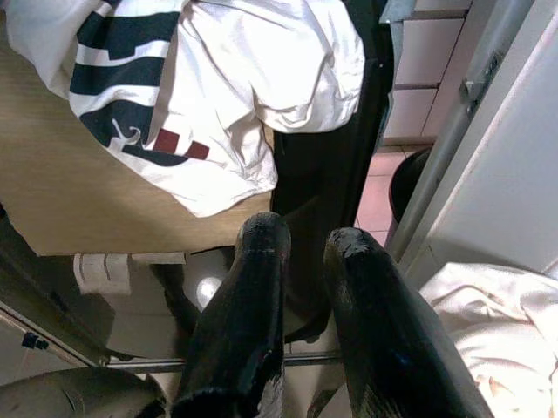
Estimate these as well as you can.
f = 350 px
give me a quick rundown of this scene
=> Two black gripper fingers point into the view, with a white fabric item with dark stripes and small red blocks lying on a wood-look surface at upper left. More pale cloth is bunched up at lower right. Pink tiled floor and white panels show behind, plus a large black object in the middle.
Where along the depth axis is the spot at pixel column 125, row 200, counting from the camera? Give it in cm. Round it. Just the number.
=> 39
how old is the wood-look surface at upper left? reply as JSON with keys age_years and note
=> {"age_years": null, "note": "can't tell its age from a photo"}
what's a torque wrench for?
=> It tightens bolts or nuts to a set torque.
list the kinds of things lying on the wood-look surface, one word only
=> Clothing
